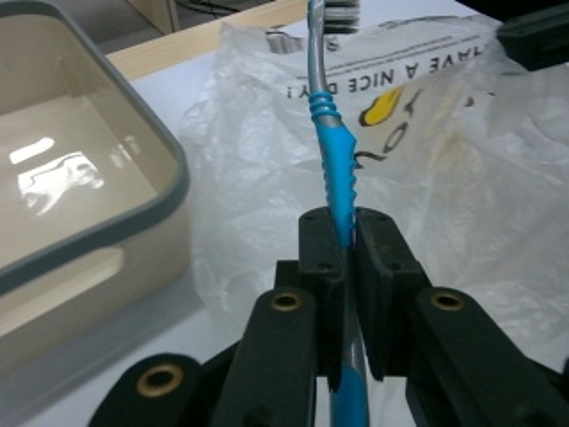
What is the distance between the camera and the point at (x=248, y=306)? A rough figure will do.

Its depth is about 27 cm.

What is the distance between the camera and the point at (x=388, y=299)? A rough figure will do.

Its depth is about 7 cm.

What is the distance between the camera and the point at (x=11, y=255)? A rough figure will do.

Its depth is about 28 cm.

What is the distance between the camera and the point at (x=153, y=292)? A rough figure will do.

Its depth is about 27 cm.

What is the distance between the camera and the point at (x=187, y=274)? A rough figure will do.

Its depth is about 28 cm.

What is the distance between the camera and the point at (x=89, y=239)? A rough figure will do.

Its depth is about 19 cm.

